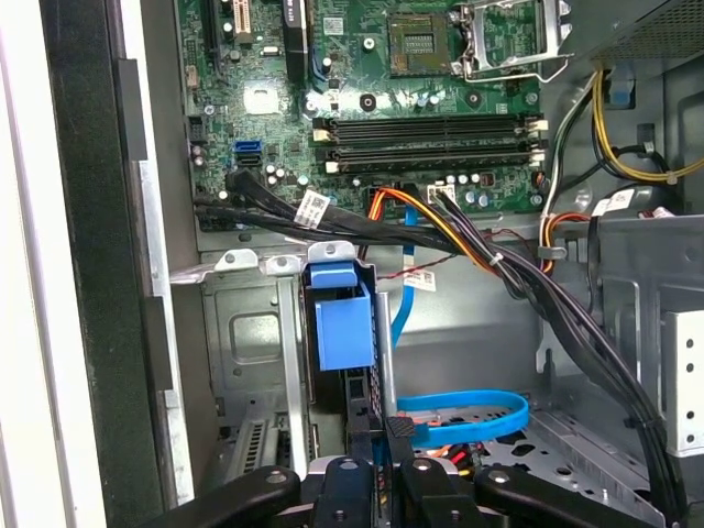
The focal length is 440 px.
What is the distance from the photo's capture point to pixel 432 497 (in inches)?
3.74

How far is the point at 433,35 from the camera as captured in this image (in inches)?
11.70

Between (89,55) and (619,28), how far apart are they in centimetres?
26.6

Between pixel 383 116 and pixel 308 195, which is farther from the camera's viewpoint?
pixel 383 116

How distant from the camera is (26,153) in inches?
11.51

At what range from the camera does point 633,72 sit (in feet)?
1.026

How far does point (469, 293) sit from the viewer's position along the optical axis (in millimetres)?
333

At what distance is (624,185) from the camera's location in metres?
0.331

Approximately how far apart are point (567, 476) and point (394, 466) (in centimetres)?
17.0

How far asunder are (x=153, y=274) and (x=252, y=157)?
15.8cm

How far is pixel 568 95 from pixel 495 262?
16.2 centimetres

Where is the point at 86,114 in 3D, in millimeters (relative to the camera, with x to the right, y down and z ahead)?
(-80, -47, 131)

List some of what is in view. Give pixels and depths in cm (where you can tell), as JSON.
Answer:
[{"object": "blue data cable", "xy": [473, 430]}, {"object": "disk", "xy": [337, 325], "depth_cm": 16.1}]

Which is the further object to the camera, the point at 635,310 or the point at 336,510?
the point at 635,310

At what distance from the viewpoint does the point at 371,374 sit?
6.67 inches

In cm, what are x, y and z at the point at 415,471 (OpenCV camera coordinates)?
(1.7, 5.2, 11.1)

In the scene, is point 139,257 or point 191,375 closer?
point 139,257

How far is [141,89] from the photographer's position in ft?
0.455
